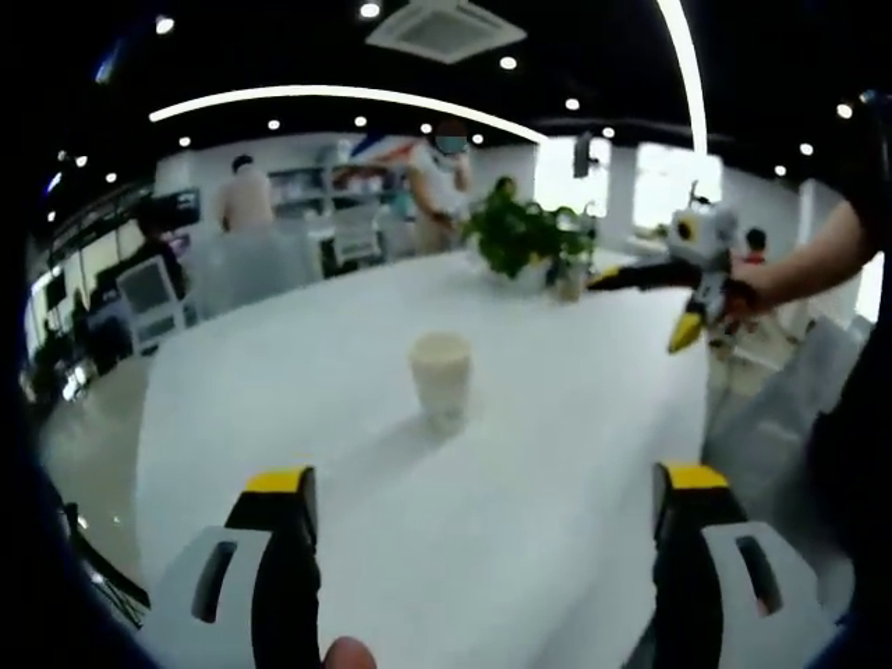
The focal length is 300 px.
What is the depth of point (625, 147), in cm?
383.8
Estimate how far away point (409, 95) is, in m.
2.83
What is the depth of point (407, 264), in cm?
121.2
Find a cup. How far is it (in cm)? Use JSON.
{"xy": [441, 354], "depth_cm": 32.4}
